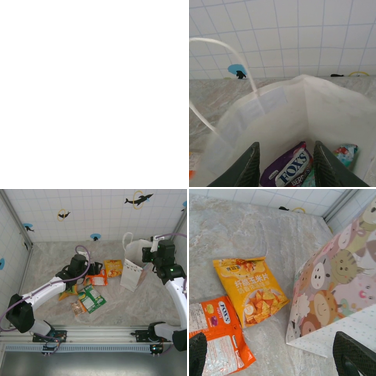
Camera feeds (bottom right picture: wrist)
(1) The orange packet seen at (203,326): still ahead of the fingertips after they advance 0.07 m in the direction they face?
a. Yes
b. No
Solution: a
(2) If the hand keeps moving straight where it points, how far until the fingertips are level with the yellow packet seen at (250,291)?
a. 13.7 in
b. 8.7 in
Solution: b
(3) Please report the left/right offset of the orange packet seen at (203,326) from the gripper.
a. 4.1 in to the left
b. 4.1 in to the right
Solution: a
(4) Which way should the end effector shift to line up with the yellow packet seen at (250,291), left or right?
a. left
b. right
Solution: a
